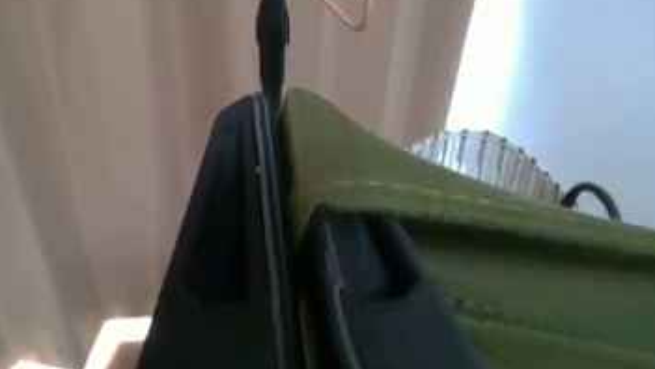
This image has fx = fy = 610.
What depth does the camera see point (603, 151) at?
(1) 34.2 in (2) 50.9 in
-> 2
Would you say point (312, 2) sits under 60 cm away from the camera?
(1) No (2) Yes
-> 1
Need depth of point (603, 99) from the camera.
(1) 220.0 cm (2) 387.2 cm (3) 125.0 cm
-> 3
